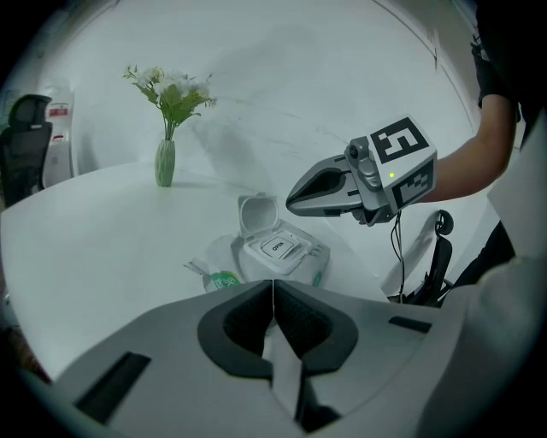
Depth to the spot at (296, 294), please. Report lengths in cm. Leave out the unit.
8.1
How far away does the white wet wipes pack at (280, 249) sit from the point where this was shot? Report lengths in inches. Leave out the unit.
6.4
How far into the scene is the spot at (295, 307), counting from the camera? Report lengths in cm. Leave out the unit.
7.4
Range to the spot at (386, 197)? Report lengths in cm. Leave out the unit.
11.0
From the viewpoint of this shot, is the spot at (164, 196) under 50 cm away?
yes
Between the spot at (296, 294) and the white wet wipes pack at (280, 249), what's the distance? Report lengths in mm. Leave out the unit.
82
